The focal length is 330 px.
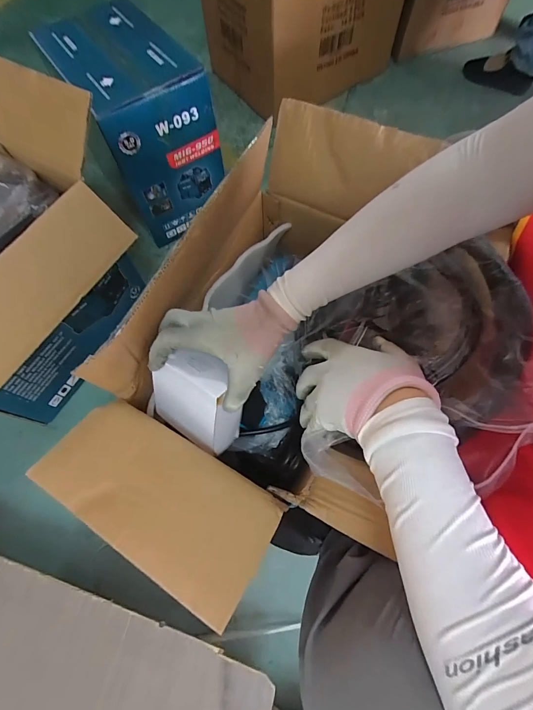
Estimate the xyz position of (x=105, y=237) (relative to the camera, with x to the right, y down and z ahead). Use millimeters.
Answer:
(-280, -206, 568)

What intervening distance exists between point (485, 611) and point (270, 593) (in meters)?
0.54

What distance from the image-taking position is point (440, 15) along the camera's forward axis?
3.457 feet

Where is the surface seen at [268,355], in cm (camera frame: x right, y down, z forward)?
(0.2, -0.1, 34.5)

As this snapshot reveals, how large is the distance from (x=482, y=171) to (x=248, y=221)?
0.36 metres

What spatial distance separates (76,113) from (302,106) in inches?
14.05

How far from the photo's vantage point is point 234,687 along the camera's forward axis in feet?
1.41

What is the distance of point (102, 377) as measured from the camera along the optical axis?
0.33 m

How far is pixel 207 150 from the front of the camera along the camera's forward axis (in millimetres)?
769

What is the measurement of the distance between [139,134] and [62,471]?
66.6 centimetres

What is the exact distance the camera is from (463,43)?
3.716ft

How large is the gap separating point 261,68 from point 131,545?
1328 mm

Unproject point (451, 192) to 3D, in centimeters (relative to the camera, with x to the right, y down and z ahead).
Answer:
(14.9, -13.2, 26.8)

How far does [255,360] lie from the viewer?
34.4 cm

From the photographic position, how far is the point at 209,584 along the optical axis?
0.29 m

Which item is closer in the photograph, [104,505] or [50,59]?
[104,505]

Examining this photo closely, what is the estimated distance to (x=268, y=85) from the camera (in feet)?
3.66

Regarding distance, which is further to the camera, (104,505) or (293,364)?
(293,364)

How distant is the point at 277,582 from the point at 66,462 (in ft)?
1.64

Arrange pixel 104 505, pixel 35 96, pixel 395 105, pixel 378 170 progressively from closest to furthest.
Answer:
pixel 104 505, pixel 378 170, pixel 35 96, pixel 395 105

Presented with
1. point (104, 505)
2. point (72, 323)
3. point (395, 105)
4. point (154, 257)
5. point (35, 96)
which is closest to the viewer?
point (104, 505)

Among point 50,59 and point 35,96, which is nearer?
point 35,96

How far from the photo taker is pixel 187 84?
645 mm
